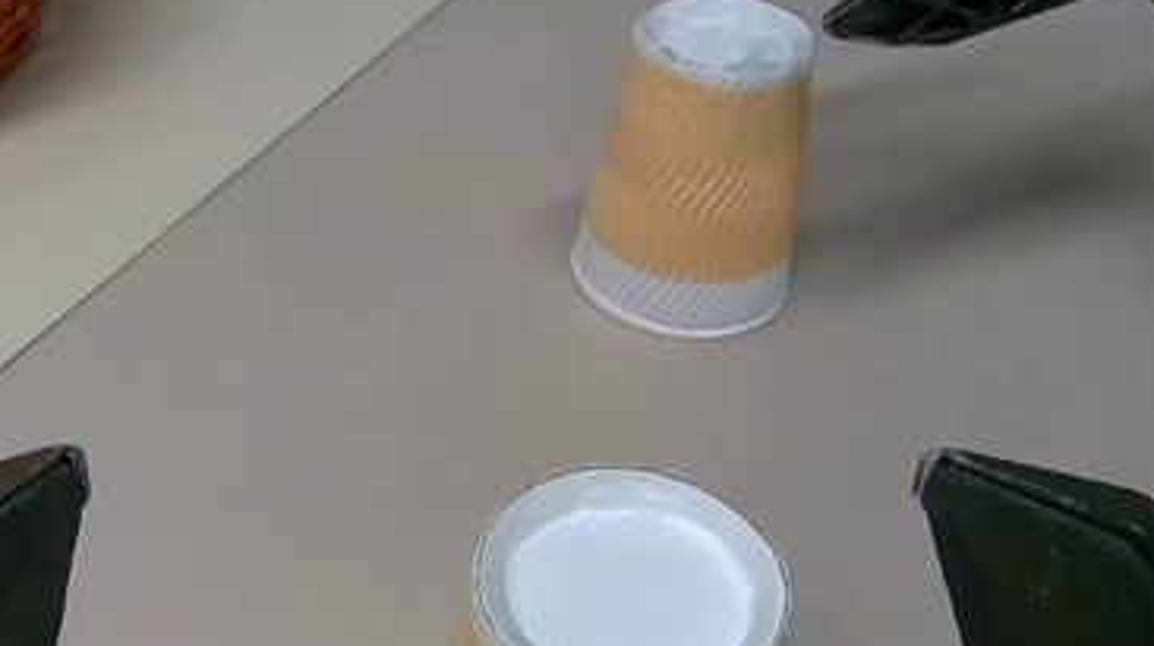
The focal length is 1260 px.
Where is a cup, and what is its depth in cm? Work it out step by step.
Location: (685, 244)
Edge pixels: (606, 150), (799, 182)
Span in pixels = √((799 − 606)² + (182 − 150)²) = 196 px
Physical span ≈ 5.5 cm
Depth = focal length × physical span ÷ span in pixels = 1260 × 5.5 ÷ 196 = 35.4 cm
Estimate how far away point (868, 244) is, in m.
0.407
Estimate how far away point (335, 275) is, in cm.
39.6
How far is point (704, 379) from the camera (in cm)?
35.8
